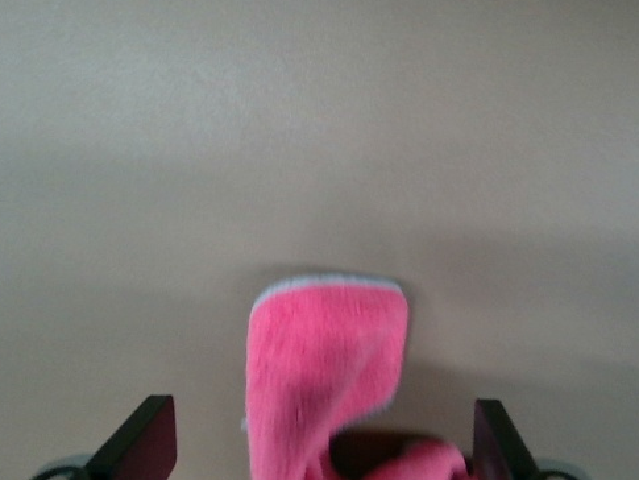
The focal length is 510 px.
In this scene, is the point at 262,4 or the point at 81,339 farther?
the point at 81,339

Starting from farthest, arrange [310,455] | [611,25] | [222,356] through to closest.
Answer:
1. [222,356]
2. [611,25]
3. [310,455]

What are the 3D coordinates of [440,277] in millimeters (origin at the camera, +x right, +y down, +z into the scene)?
(59, 18, 246)

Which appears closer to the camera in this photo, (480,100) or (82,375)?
(480,100)

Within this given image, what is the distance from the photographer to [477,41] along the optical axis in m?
0.228

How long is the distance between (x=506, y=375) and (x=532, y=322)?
0.030 meters

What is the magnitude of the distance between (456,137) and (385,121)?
3.5cm

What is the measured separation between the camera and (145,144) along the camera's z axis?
261 mm

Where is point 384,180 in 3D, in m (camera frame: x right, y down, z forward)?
(0.031, -0.029, 0.244)

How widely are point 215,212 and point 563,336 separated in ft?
0.596

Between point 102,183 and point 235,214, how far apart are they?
0.233 ft

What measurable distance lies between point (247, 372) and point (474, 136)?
0.146 meters

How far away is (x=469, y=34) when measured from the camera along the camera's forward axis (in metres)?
0.228

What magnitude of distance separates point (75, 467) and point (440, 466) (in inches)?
6.69

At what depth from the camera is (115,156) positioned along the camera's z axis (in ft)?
0.869

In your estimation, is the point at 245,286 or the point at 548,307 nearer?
the point at 548,307

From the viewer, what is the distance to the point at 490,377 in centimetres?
24.8

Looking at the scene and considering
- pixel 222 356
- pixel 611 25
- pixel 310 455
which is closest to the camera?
pixel 310 455

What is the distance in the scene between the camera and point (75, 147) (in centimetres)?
26.8

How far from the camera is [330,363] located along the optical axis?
20.8 cm

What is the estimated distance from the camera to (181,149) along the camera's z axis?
0.849 ft

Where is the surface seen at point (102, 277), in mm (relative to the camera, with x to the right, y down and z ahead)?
(-112, 19, 275)

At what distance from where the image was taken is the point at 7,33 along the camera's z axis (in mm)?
266
